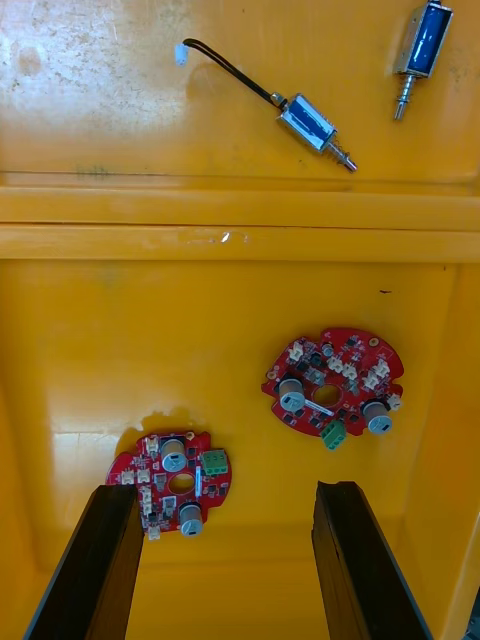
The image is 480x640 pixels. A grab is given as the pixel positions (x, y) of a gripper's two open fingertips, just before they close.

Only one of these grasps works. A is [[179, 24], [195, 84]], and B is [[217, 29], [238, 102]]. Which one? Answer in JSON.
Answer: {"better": "A", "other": "slips"}

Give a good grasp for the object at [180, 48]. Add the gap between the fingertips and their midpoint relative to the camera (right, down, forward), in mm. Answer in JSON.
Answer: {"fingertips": [[181, 96], [202, 13]], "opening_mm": 40, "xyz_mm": [-20, -132, 202]}

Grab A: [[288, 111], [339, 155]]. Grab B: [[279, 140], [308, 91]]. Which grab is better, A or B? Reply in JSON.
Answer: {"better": "B", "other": "too_narrow"}

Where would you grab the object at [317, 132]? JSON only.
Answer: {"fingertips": [[293, 163], [335, 103]]}

